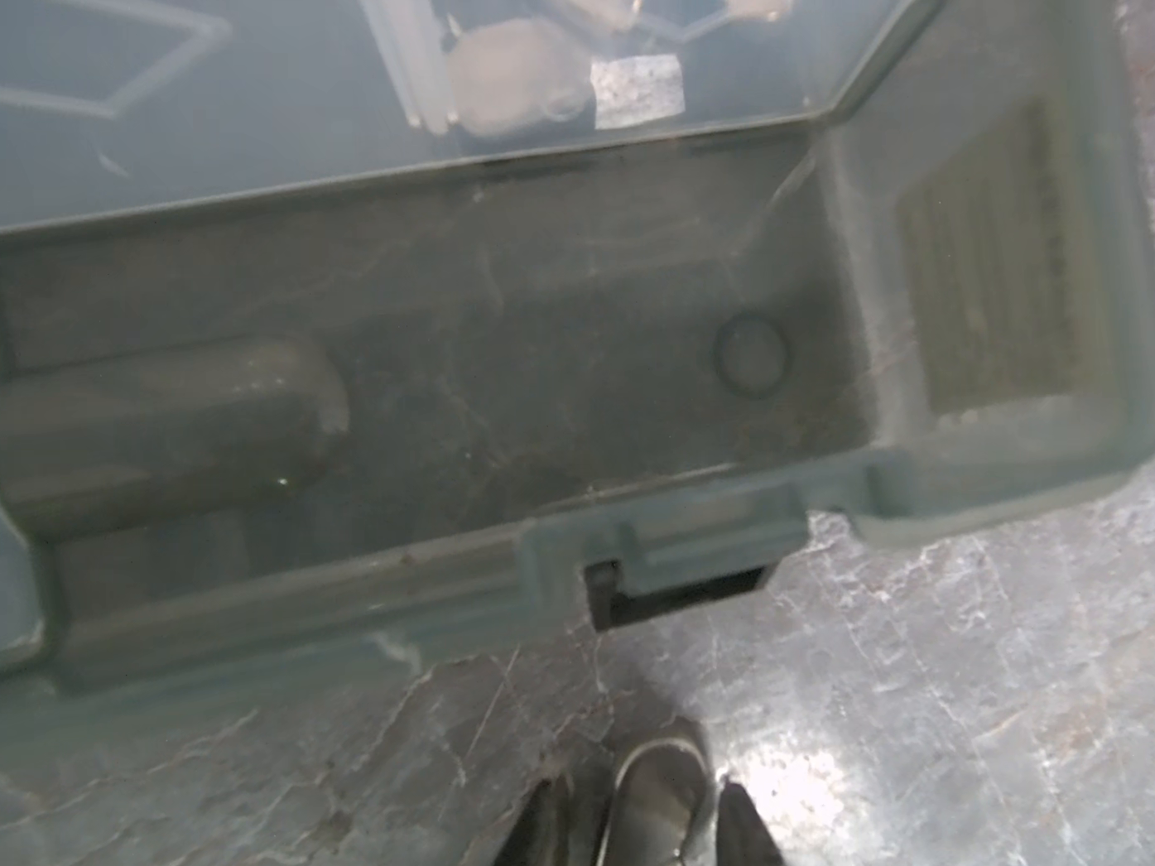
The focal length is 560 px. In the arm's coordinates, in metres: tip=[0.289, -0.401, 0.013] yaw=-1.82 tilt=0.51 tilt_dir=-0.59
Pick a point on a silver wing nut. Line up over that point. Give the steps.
Silver wing nut: at (652, 827)
Going straight down, the gripper lands at: (630, 805)
Offset right in the picture ≈ 0.002 m
Offset up in the picture ≈ 0.000 m
Picture right, in the arm's axes = (cos(yaw), sin(yaw)) = (cos(-1.82), sin(-1.82)) = (-0.247, -0.969)
Picture up, in the arm's axes = (-sin(yaw), cos(yaw)) = (0.969, -0.247)
Move = offset right * picture right + offset up * picture up = 0.002 * (-0.247, -0.969) + 0.000 * (0.969, -0.247) = (0.000, -0.002) m
Goal = tip + move = (0.289, -0.401) + (0.000, -0.002) = (0.289, -0.403) m
Length of the move = sqrt(0.000^2 + (-0.002)^2) = 0.002 m
Already lined up (within 0.02 m)? 0.002 < 0.02, so yes
